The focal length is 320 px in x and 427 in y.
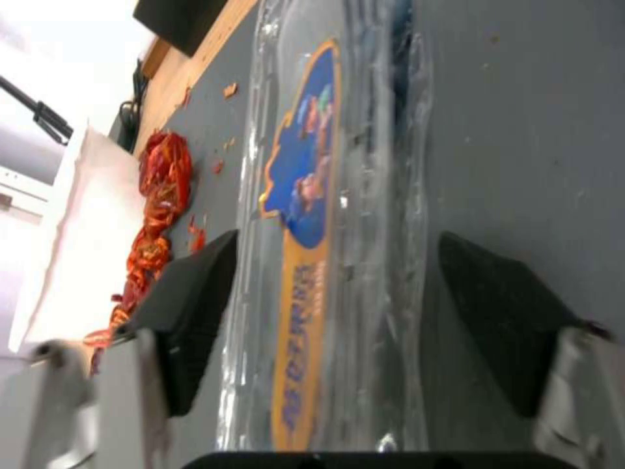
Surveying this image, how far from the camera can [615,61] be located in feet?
0.33

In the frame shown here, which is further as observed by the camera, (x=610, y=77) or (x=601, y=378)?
(x=610, y=77)

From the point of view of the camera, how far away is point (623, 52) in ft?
0.32

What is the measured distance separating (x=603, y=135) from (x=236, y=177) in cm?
22.8

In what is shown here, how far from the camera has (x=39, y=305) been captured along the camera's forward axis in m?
0.31

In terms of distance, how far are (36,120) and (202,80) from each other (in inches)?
16.62

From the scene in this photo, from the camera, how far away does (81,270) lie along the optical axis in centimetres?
32.7

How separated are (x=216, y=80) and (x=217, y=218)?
5.68 inches

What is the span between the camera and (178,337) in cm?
8.0

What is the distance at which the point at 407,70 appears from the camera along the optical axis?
157mm

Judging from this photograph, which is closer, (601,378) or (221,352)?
(601,378)

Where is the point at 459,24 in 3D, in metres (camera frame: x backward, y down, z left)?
(-0.143, -0.073, -0.067)

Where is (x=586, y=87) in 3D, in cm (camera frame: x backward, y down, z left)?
(-10.3, -3.7, -9.1)

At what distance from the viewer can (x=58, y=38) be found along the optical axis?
2.025 ft

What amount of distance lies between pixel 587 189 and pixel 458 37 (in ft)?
0.25

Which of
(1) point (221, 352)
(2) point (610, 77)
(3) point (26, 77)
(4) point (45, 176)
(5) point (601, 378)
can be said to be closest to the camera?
(5) point (601, 378)

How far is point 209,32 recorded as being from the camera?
410 mm
